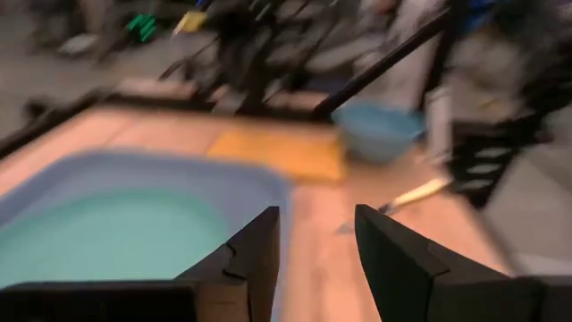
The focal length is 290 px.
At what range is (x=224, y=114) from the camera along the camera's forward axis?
63.2cm

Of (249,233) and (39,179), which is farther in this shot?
(39,179)

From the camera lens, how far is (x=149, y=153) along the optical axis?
452 millimetres

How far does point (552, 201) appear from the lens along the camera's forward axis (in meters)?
1.778

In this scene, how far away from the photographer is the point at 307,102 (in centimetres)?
67.0

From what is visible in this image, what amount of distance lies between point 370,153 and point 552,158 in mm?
2636

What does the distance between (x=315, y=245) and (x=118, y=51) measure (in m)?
4.526

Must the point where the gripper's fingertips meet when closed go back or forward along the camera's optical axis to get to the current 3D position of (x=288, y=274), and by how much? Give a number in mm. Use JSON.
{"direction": "forward", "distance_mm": 201}

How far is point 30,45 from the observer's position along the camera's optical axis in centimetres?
366.3

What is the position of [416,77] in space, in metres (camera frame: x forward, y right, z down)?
(0.587, 0.261, -0.177)

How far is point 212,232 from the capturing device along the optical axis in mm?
336

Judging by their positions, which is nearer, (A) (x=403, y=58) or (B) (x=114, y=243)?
(B) (x=114, y=243)

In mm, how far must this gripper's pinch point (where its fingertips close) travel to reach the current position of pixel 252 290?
51

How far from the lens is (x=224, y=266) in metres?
0.063

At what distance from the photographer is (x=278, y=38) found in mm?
393

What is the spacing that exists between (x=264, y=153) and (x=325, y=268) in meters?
0.245

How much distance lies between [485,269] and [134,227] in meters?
0.366

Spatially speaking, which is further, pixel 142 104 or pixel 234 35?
pixel 142 104

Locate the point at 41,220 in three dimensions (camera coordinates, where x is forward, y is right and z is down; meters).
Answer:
(0.346, -0.299, 0.068)

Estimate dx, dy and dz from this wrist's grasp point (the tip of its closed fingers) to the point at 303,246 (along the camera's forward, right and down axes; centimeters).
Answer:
(23.5, 0.8, 7.9)

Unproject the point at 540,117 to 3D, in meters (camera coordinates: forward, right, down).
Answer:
(0.591, 0.521, -0.096)

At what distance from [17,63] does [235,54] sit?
4.203m

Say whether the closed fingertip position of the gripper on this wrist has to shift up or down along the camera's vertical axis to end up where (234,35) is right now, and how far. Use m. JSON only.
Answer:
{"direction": "up", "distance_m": 0.194}

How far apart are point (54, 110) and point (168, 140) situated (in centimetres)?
25.5

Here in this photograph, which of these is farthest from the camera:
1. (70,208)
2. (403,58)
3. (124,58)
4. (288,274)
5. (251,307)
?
(124,58)

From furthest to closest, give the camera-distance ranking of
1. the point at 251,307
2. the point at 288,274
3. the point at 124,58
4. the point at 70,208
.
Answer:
the point at 124,58 > the point at 70,208 > the point at 288,274 > the point at 251,307

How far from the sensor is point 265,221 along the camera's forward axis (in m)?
0.090
